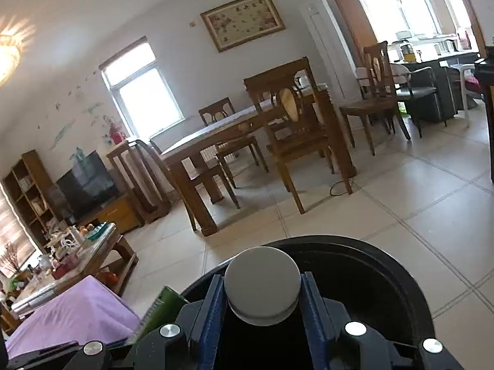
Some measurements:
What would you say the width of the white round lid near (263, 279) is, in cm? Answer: My estimate is 3.5 cm.
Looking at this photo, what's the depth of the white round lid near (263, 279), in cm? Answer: 11.8 cm, roughly.
